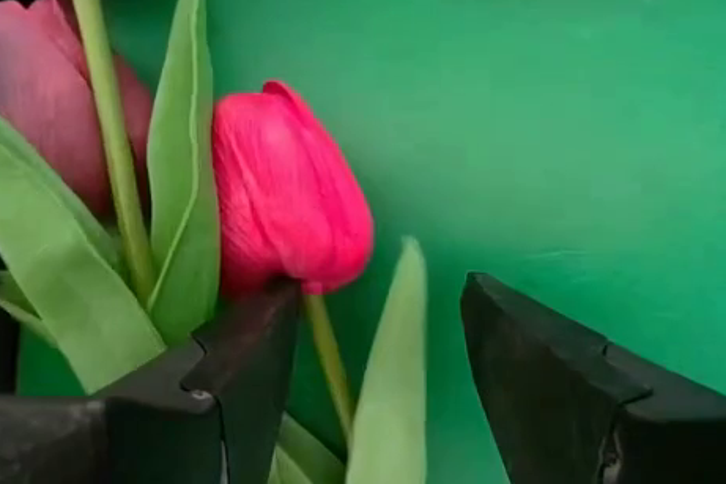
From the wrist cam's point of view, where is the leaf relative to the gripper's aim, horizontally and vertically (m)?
0.036 meters to the left / 0.026 meters up
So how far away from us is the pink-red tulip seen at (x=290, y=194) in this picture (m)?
0.098 meters
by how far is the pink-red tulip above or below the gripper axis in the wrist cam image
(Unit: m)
0.024 meters up
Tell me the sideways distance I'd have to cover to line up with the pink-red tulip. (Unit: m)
0.015 meters to the left
